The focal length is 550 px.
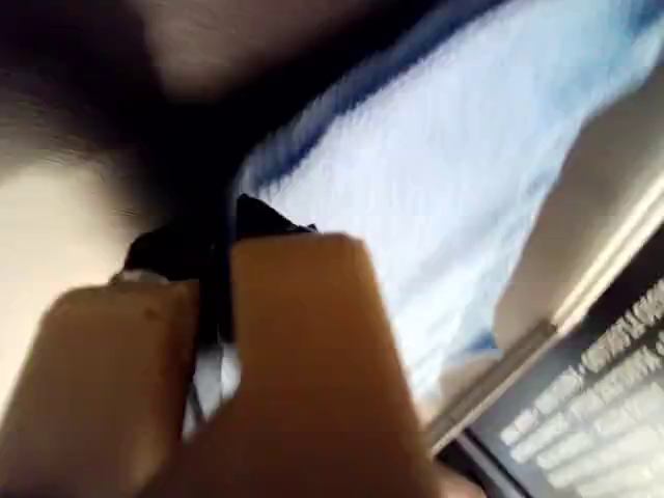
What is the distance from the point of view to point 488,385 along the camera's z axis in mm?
708
